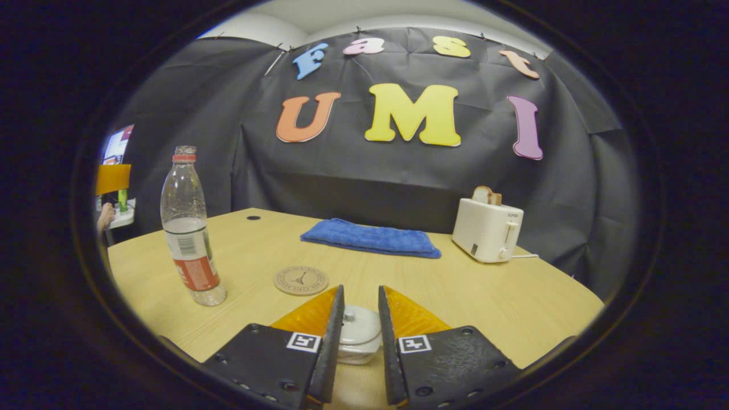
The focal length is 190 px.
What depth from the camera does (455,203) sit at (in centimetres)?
58.7

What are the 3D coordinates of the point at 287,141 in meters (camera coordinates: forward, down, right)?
(0.709, -0.342, -0.340)

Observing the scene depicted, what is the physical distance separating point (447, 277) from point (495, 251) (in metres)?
0.17

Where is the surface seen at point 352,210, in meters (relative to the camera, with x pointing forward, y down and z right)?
(0.695, 0.006, -0.045)

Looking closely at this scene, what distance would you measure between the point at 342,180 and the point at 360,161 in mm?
105

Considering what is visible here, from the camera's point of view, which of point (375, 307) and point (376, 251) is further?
point (376, 251)

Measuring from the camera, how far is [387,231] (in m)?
0.54

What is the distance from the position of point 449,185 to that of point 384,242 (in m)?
0.33

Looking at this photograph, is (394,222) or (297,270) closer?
(297,270)

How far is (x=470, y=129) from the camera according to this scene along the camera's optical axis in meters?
0.51

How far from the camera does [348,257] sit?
40.3cm

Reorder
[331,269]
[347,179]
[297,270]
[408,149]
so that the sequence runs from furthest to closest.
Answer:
1. [347,179]
2. [408,149]
3. [331,269]
4. [297,270]

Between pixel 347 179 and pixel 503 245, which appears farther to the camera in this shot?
pixel 347 179

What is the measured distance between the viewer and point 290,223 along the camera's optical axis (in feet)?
2.04

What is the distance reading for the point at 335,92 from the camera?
0.66m

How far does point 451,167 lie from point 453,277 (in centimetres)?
41.6

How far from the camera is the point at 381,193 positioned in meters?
0.65

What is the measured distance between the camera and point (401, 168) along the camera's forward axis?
615 mm

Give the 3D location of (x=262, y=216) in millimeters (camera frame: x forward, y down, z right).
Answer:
(674, 30, -423)

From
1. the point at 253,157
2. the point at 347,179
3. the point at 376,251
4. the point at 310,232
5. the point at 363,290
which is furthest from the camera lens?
the point at 253,157

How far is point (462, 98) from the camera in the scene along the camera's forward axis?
19.60 inches

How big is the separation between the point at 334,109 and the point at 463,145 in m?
0.54

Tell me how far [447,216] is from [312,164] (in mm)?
565
